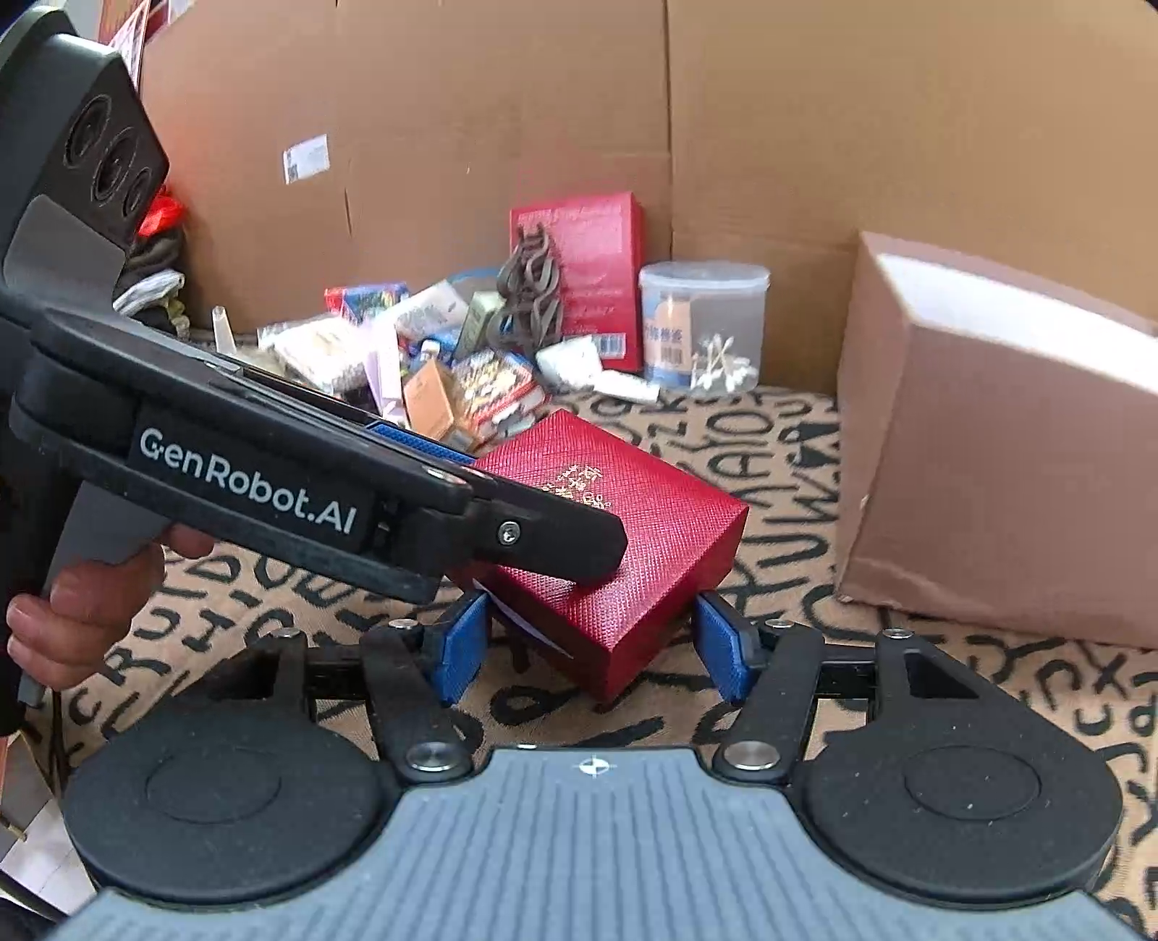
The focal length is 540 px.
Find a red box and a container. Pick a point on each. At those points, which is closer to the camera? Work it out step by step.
Red box: at (605, 632), depth: about 11.8 cm
Container: at (701, 308), depth: about 33.6 cm
Comparison: 11.8 < 33.6
Answer: red box
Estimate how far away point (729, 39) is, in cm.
29.9
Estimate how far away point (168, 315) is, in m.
0.612
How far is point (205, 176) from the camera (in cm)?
52.1
